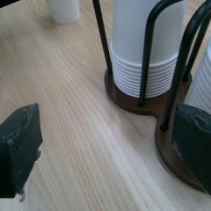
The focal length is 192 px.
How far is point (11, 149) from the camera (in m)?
0.066
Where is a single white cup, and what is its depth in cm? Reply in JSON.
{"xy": [63, 10], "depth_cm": 35.8}
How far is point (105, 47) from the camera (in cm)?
22.1
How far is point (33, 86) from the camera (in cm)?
28.3
